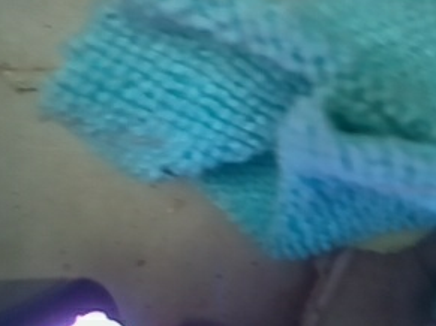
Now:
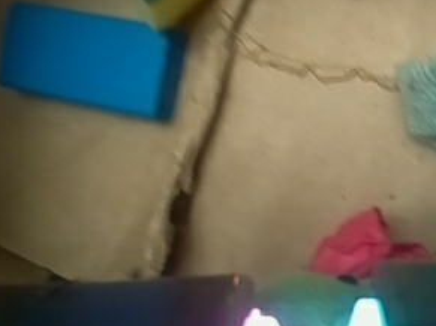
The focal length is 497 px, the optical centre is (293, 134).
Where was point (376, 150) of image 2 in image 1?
[111, 196]
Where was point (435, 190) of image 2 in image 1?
[203, 253]
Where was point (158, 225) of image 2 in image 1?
out of view
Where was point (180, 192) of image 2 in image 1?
out of view
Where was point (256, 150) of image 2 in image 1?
out of view
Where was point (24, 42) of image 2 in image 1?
out of view
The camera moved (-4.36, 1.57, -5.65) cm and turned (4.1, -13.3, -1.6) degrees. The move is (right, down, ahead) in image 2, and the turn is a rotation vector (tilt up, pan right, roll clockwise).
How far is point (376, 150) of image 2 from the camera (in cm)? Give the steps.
In image 1: (111, 196)
Lens distortion: small
Without the rotation = (111, 196) rotated by (-4.1, 13.3, 1.6) degrees = (230, 225)
Parallax in x = 230 - 376 = -146 px
Pixels from centre = 230 - 293 = -63 px
Depth = (focal length × move right - pixels from centre × move ahead) / parallax = (497 × (-4.36) - (-63) × (-5.65)) / (-146) = (-2166.92 - 355.95) / (-146) = -2522.87 / (-146) = 17.3 cm
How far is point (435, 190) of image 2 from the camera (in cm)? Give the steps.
In image 1: (203, 253)
Lens distortion: small
Without the rotation = (203, 253) rotated by (-4.1, 13.3, 1.6) degrees = (315, 288)
Parallax in x = 315 - 435 = -120 px
Pixels from centre = 315 - 293 = 22 px
Depth = (focal length × move right - pixels from centre × move ahead) / parallax = (497 × (-4.36) - 22 × (-5.65)) / (-120) = (-2166.92 - (-124.3)) / (-120) = -2042.62 / (-120) = 17.0 cm
